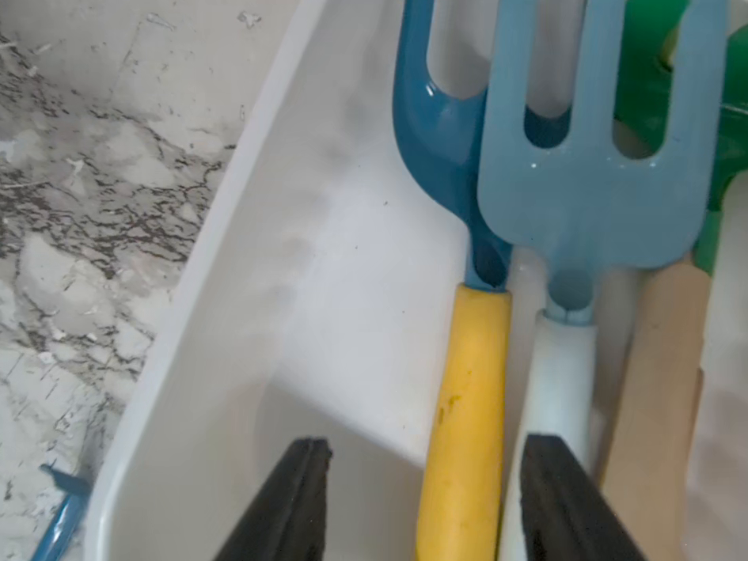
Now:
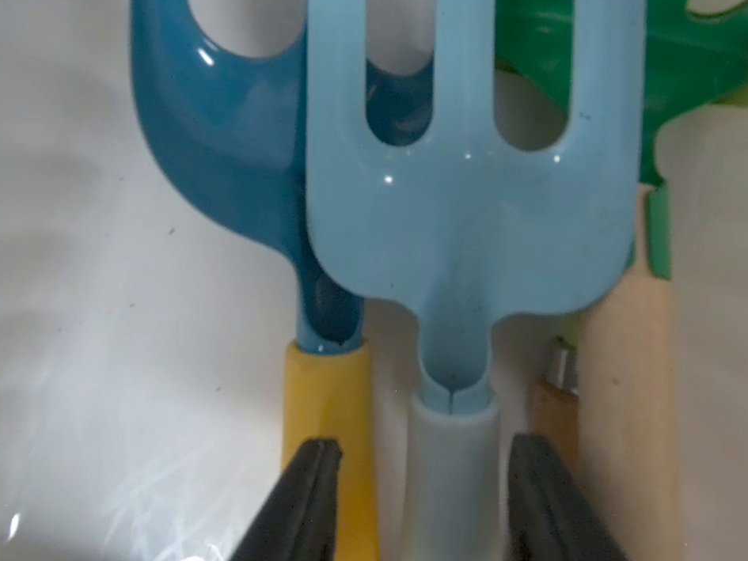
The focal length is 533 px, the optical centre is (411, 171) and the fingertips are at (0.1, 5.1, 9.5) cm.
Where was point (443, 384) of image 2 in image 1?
[561, 305]
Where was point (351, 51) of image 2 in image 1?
[518, 81]
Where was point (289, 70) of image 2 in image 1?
[476, 105]
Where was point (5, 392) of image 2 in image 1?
[284, 287]
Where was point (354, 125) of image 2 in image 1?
[515, 129]
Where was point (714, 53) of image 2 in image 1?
out of view
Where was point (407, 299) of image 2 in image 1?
[541, 248]
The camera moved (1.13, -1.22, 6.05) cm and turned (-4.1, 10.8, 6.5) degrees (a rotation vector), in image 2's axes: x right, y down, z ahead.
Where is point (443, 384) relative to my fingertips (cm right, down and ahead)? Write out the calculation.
Same point in image 1: (561, 305)
Lens distortion: small
Corrected for the turn = (561, 305) rotated by (4.1, -10.8, -6.5) degrees = (467, 250)
Disparity in y = 250 - 384 = -134 px
Pixels from centre = 250 - 171 = 79 px
Depth = (focal length · move down - pixels from centre · move ahead) / disparity = (533 · (-1.22) - 79 · 6.05) / (-134) = (-650.26 - 477.95) / (-134) = -1128.21 / (-134) = 8.4 cm
Right of the camera ≈ 0.5 cm
Down from the camera ≈ 3.2 cm
Offset = (right, down, depth) - fingertips = (0.5, 3.2, 8.4) - (0.1, 5.1, 9.5) = (0.4, -1.9, -1.1) cm
Between the fingers? no
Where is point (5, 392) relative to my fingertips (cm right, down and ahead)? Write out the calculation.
Same point in image 1: (284, 287)
Lens distortion: small
Corrected for the turn = (284, 287) rotated by (4.1, -10.8, -6.5) degrees = (187, 274)
Disparity in x = 187 - 5 = 182 px
Pixels from centre = 187 - 411 = -224 px
Depth = (focal length · move right - pixels from centre · move ahead) / disparity = (533 · 1.13 - (-224) · 6.05) / 182 = (602.29 - (-1355.2)) / 182 = 1957.49 / 182 = 10.8 cm
Right of the camera ≈ -8.3 cm
Down from the camera ≈ 4.2 cm
Offset = (right, down, depth) - fingertips = (-8.3, 4.2, 10.8) - (0.1, 5.1, 9.5) = (-8.4, -0.9, 1.3) cm
Between the fingers? no
